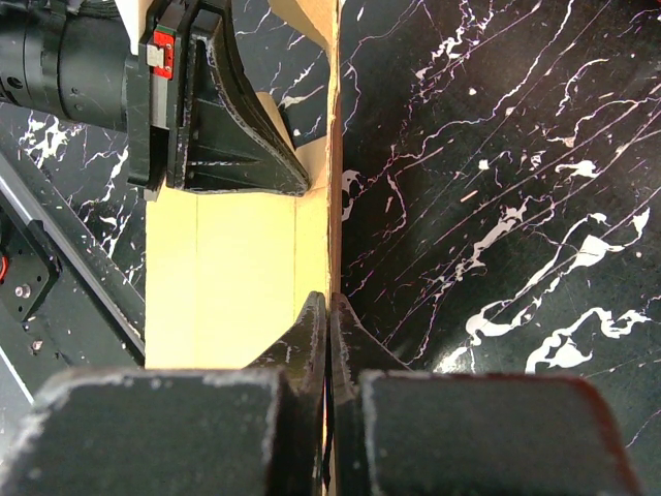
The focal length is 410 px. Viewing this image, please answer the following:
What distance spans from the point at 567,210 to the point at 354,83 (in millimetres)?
164

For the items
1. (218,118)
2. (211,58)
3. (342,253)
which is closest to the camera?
(211,58)

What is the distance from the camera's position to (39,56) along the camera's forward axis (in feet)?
0.592

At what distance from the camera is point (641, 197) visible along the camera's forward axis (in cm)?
22.4

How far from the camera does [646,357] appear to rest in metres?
0.220

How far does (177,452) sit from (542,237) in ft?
0.828

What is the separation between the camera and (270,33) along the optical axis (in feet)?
1.037

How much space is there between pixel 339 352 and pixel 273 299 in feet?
0.675

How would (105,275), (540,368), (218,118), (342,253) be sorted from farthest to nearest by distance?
1. (105,275)
2. (342,253)
3. (540,368)
4. (218,118)

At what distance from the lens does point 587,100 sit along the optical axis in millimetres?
235

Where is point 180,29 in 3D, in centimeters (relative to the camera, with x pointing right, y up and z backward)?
(-6.5, 9.3, -16.7)

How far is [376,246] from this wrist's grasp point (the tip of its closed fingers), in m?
0.134

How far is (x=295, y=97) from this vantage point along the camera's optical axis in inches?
12.03

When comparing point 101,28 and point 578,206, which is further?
point 578,206

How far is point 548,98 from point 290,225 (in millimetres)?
182

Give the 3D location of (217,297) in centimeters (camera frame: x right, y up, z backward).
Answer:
(-8.8, -3.3, -30.3)

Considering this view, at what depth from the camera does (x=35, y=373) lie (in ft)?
1.276

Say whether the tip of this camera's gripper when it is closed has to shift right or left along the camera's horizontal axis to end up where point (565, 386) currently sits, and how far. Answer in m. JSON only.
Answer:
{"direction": "right", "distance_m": 0.021}

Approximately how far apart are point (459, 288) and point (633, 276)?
0.310 ft

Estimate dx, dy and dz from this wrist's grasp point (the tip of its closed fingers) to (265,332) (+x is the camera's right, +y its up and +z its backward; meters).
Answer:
(-0.048, -0.038, -0.143)

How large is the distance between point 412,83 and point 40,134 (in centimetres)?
38.0

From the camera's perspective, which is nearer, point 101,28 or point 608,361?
point 101,28

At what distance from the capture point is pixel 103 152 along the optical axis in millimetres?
377

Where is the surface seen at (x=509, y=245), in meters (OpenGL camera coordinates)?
(0.107, 0.004, -0.247)

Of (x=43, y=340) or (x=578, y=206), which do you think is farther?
(x=43, y=340)

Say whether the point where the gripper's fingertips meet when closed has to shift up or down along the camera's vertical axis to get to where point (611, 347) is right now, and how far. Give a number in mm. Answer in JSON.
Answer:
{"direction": "down", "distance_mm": 34}

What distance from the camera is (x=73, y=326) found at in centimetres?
37.8
